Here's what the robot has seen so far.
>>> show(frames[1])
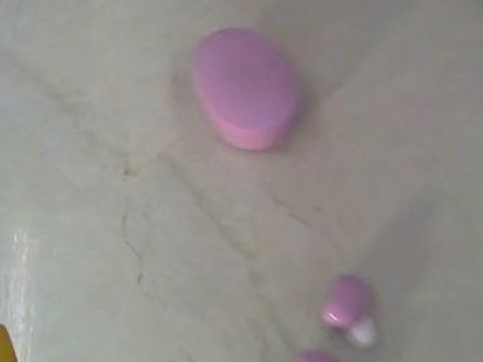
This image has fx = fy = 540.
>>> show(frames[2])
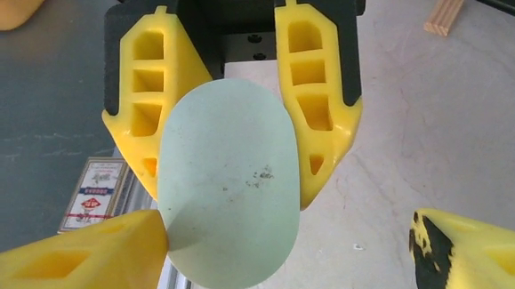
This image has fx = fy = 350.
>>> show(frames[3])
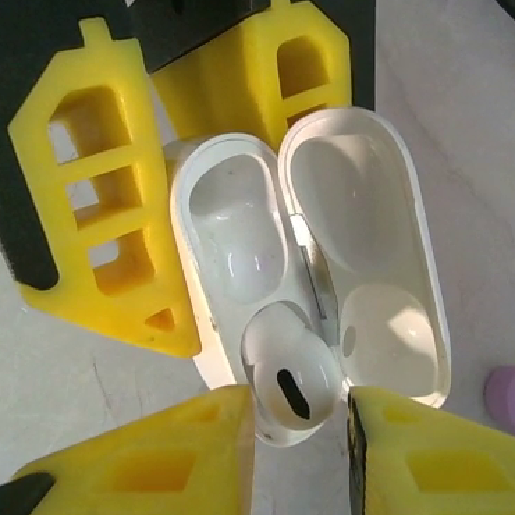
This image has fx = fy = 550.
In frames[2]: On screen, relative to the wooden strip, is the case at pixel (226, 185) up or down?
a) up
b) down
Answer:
b) down
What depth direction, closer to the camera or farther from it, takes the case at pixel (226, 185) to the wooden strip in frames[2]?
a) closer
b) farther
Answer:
b) farther
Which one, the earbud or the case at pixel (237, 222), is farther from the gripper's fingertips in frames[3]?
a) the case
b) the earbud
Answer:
a) the case
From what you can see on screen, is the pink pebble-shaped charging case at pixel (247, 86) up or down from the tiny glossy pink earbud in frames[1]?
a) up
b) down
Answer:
a) up
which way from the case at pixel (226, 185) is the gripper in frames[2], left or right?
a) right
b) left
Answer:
a) right
